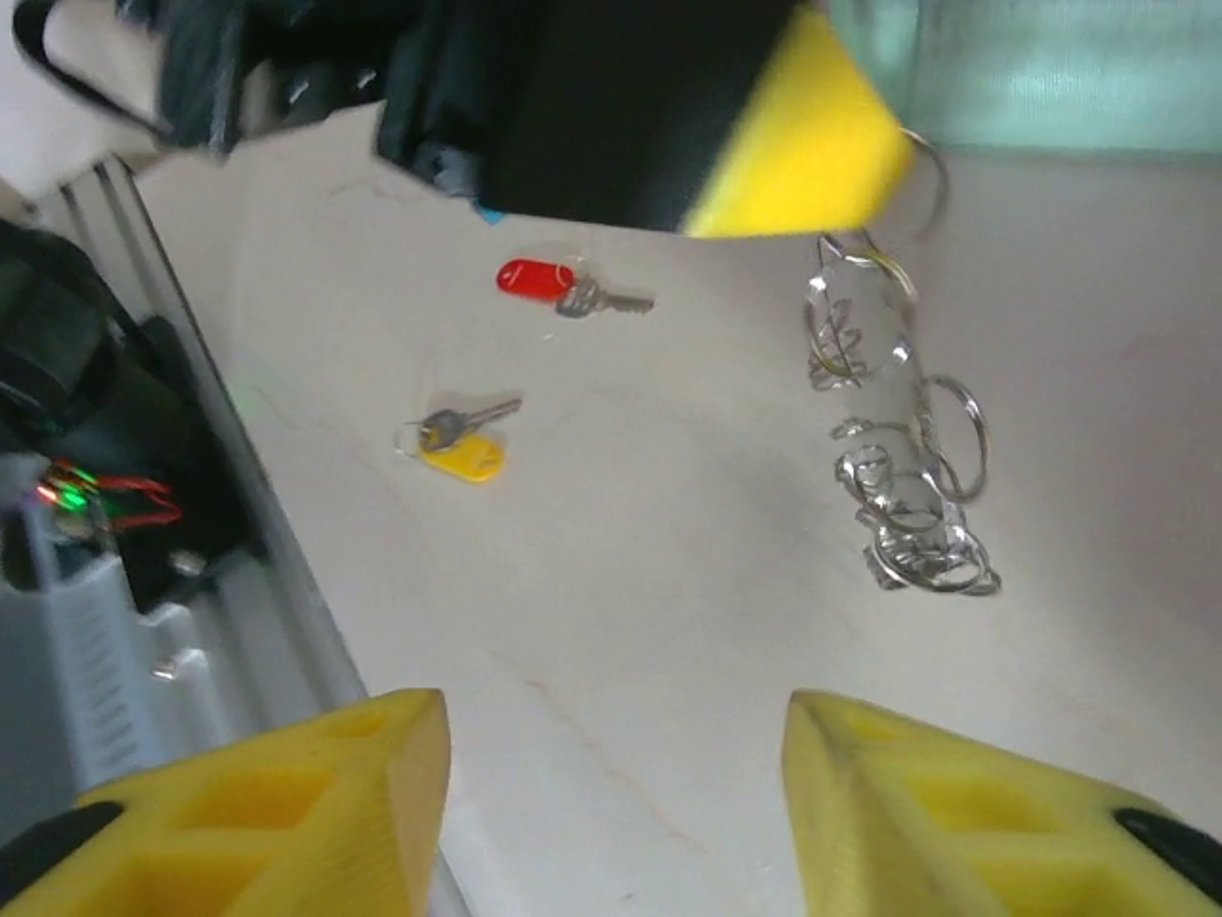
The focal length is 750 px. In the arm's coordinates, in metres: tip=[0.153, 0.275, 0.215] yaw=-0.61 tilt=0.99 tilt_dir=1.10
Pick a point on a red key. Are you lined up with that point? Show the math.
Red key: at (545, 281)
Spot straight below the gripper: (732, 824)
Error right in the picture ≈ -0.082 m
Error up in the picture ≈ 0.266 m
Picture right, in the arm's axes = (cos(yaw), sin(yaw)) = (cos(-0.61), sin(-0.61)) = (0.820, -0.573)
Picture up, in the arm's axes = (-sin(yaw), cos(yaw)) = (0.573, 0.820)
Move = error right · picture right + error up · picture up = -0.082 · (0.820, -0.573) + 0.266 · (0.573, 0.820) = (0.085, 0.265) m
Target = tip + move = (0.153, 0.275) + (0.085, 0.265) = (0.238, 0.540) m
Distance to move = √(0.085² + 0.265²) = 0.278 m
Lined up (within 0.02 m)? 0.278 ≥ 0.02, so no
